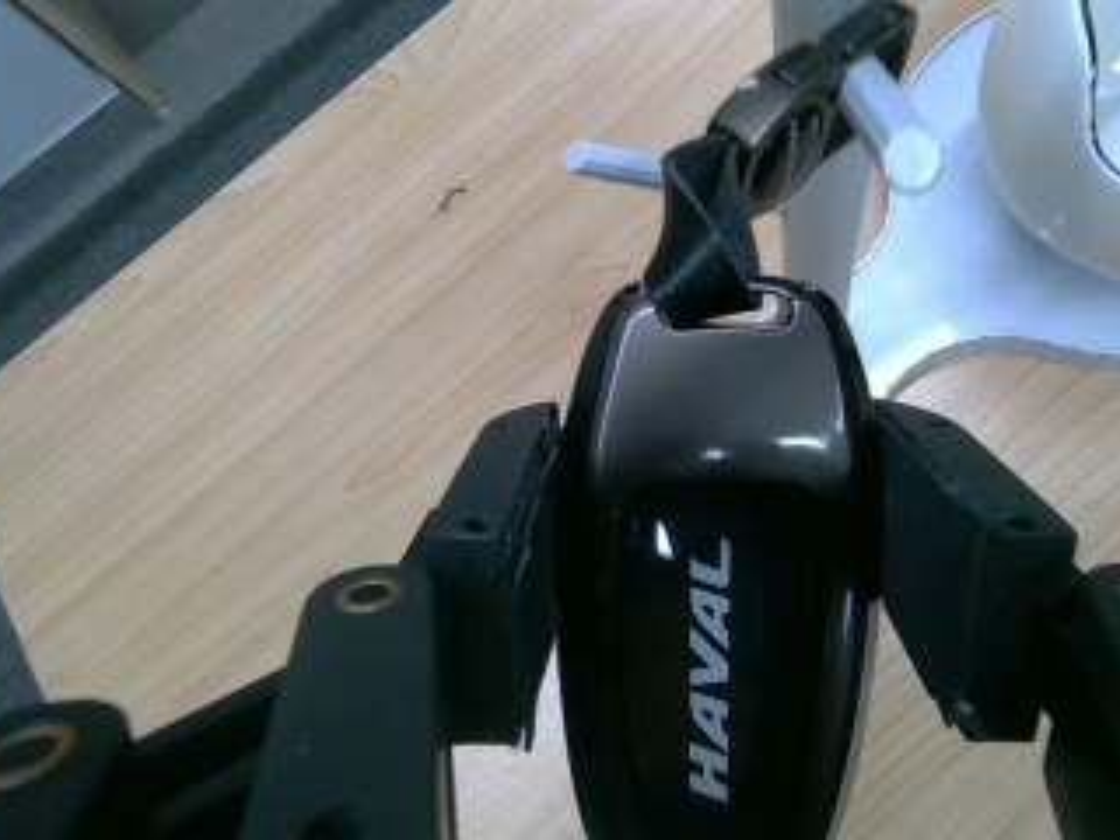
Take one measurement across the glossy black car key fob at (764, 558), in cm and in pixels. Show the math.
Real size ≈ 4.0 cm
Endpoints: (558, 558), (876, 558)
Size in the image = 876 - 558 = 318 px
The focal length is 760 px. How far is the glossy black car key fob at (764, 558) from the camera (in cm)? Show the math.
Depth = focal length × real size / size in the image = 760 × 4.0 / 318 = 9.6 cm
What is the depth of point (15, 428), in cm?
36.9
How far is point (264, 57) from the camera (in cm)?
124.2
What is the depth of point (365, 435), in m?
0.333
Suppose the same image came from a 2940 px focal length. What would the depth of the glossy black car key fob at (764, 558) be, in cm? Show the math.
Depth = focal length × real size / size in the image = 2940 × 4.0 / 318 = 37.0 cm
